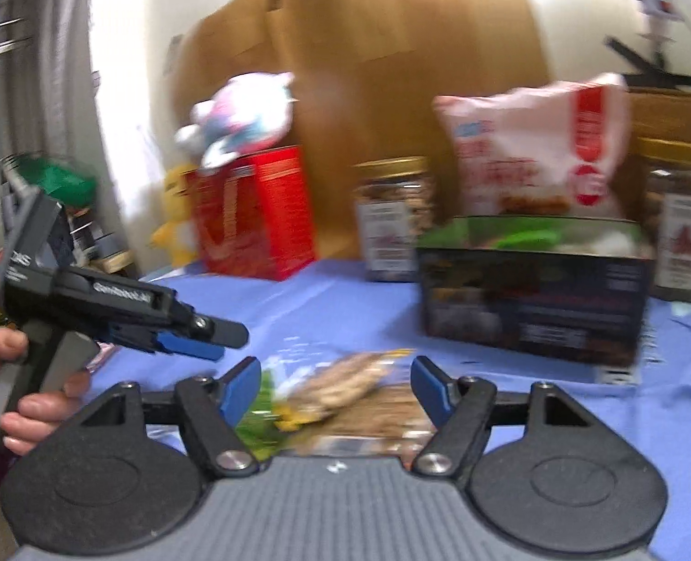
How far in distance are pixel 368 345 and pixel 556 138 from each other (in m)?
0.300

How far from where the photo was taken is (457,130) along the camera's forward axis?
376 millimetres

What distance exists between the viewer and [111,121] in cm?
66.3

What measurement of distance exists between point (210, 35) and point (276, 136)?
340 mm

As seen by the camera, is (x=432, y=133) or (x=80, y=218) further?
(x=80, y=218)

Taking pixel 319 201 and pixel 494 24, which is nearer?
pixel 494 24

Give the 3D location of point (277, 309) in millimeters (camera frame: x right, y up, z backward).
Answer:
(-83, -35, -406)

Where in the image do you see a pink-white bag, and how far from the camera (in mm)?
(535,145), 307 mm

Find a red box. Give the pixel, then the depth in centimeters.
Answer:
(257, 213), 48.9 centimeters

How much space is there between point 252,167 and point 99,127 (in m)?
0.599

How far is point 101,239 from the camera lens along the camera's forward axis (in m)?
0.718

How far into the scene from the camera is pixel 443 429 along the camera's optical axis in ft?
0.223

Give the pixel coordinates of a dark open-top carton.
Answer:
[535,304]

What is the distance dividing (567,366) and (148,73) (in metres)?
1.058

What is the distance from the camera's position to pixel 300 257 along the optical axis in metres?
0.546

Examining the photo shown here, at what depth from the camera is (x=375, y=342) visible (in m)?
0.311

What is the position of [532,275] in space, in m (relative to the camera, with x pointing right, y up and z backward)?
(0.140, 0.004, -0.225)

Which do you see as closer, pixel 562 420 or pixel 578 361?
pixel 562 420

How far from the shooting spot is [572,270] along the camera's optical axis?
0.663ft

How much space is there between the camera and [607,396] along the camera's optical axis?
170 millimetres
